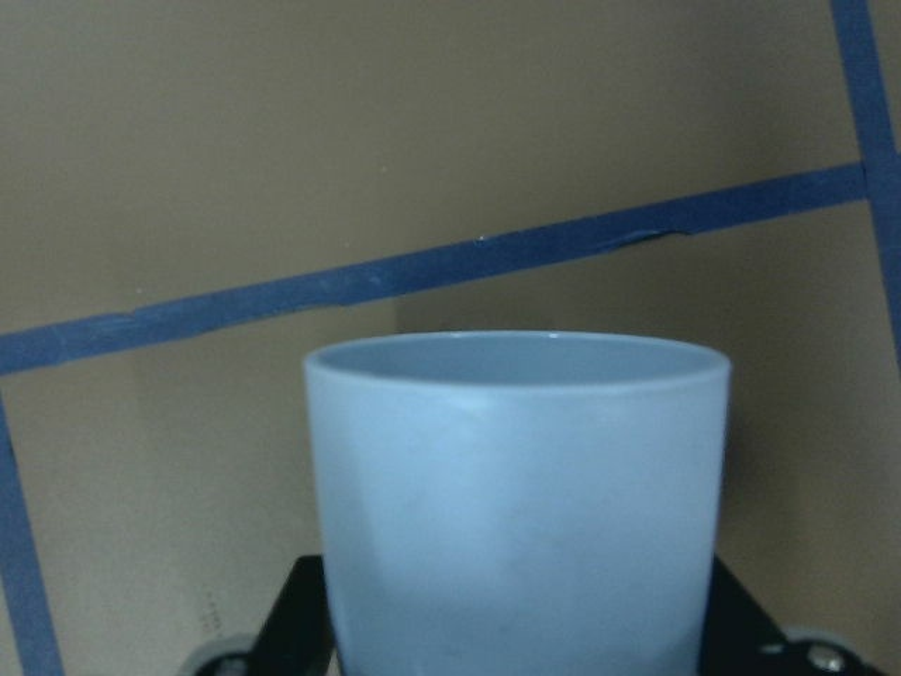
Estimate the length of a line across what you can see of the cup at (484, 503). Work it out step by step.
Physical size ≈ 7.4 cm
Endpoints: (317, 503), (717, 503)
Apparent size = 717 − 317 = 400 px
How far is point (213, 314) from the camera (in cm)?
16.3
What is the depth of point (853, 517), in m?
0.173
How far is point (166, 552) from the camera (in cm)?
16.4
